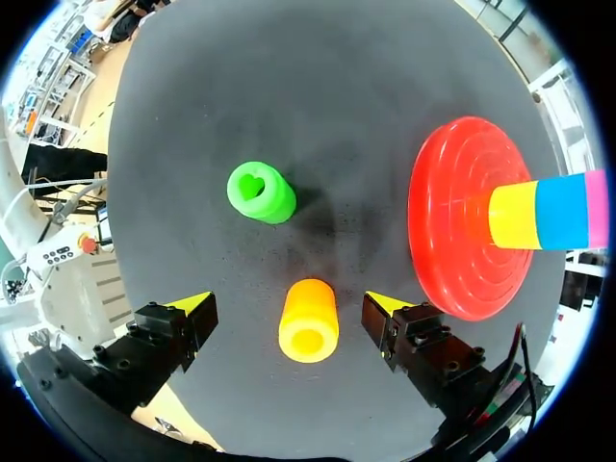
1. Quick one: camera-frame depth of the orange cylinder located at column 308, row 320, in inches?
3.0 inches
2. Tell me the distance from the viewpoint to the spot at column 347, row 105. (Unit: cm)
12.4 centimeters
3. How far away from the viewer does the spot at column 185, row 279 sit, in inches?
5.4 inches
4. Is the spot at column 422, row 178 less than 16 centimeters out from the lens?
yes
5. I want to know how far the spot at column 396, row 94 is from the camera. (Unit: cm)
12.0 centimeters
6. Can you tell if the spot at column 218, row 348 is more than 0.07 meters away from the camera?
yes
